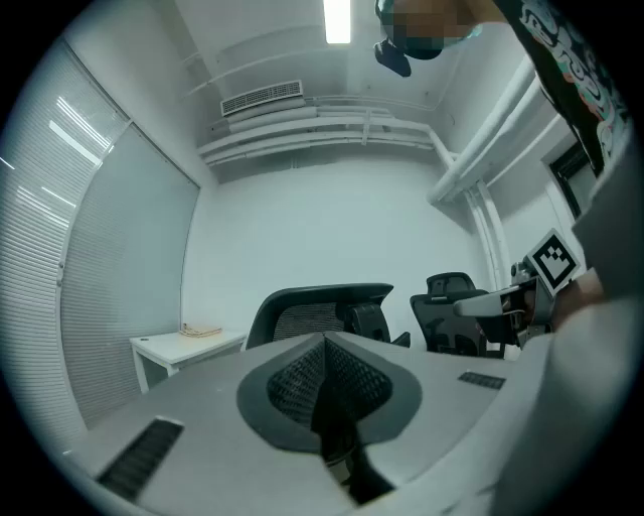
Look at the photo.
Query: Between the spot at pixel (374, 323) and the spot at pixel (246, 263), which is further from where the shot was taken?
Result: the spot at pixel (246, 263)
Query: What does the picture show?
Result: It shows a wide-angle view of an office room with dark chairs, a white table, overhead pipes and a person partly in view on the right.
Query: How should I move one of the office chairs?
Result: Hold it firmly by the backrest and push it slowly, keeping clear of the table and other chairs.
Query: What is the depth value of the backrest at (317, 307)?
Result: about 0.24 metres
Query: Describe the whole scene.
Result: A fisheye view shows a white-walled office room with pipes near the ceiling, a bright ceiling light and blinds along the left side. Dark office chairs stand beyond a grey surface, with a small white table to the left. A person leans in at the upper right, near a device bearing a black-and-white square marker.
